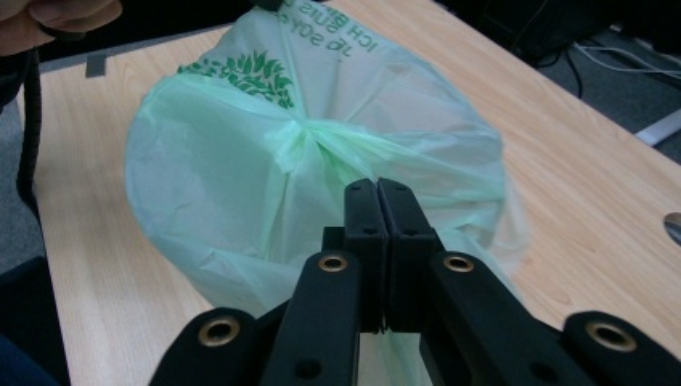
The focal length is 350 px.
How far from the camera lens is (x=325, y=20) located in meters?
0.200

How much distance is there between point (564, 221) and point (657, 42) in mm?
1996

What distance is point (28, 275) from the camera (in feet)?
1.088

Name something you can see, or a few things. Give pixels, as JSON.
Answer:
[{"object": "twisted strand", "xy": [322, 134]}]

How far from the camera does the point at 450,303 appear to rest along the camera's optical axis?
0.062 m

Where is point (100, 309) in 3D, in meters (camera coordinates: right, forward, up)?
(-0.184, 0.266, -0.090)

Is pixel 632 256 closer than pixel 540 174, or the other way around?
pixel 632 256

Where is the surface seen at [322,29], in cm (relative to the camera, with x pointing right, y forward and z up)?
(-1.0, 19.7, 9.2)

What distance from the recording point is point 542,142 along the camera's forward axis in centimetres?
40.4

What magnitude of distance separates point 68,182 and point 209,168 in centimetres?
27.8

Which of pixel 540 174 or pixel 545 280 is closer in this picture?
pixel 545 280

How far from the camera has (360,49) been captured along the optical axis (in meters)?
0.193

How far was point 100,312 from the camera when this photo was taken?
264 mm

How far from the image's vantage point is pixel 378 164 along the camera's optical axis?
0.151 m

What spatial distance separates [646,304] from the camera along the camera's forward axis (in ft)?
0.964

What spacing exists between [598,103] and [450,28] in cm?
128.4

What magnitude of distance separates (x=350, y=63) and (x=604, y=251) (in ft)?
0.988

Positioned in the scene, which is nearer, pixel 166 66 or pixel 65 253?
pixel 65 253
